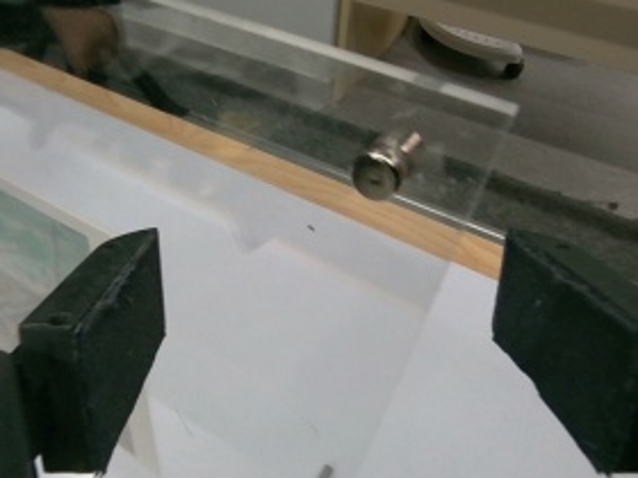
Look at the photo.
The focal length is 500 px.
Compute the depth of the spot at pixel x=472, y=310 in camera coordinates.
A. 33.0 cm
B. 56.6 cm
A

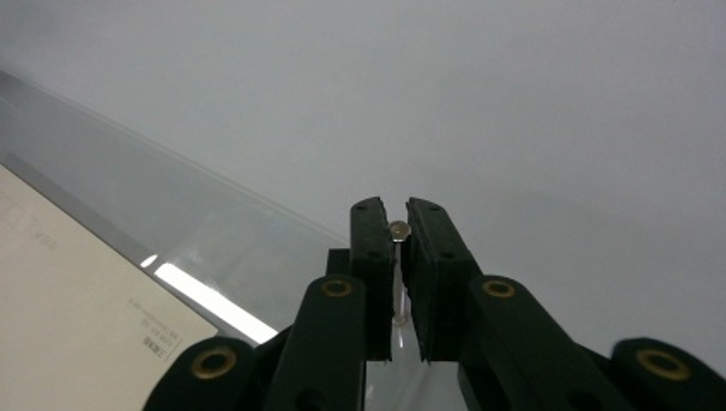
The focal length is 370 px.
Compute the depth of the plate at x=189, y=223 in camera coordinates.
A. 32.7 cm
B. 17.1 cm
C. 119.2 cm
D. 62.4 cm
B

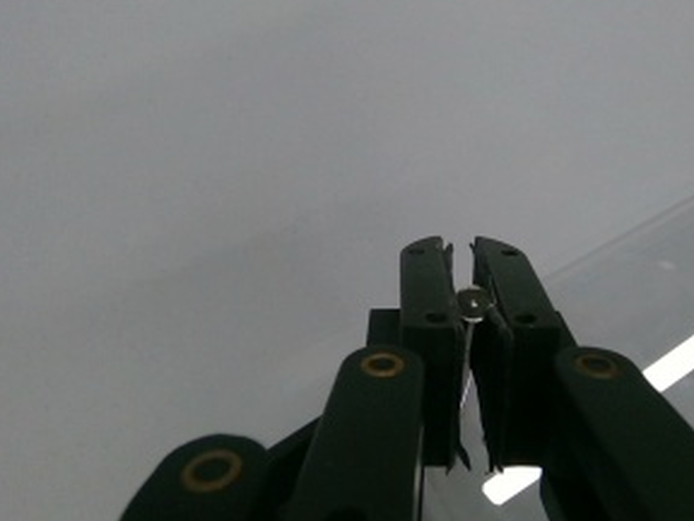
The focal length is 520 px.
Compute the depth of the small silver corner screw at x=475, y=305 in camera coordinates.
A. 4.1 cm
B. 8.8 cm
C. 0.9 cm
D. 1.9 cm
B

